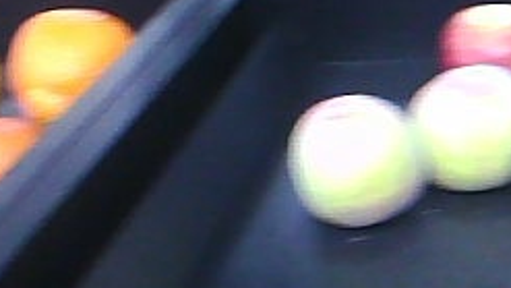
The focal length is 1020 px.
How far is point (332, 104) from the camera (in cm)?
61.9
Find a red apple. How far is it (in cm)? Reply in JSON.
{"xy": [497, 40], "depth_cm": 67.4}
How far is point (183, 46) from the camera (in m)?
0.731
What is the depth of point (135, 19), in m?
0.883
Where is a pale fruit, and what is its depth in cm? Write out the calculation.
Location: (476, 131)
Endpoints: (467, 66), (491, 188)
Size in the image = √((491 − 467)² + (188 − 66)²) = 124 px
Real size ≈ 7.8 cm
Distance = focal length × real size ÷ size in the image = 1020 × 7.8 ÷ 124 = 64.2 cm
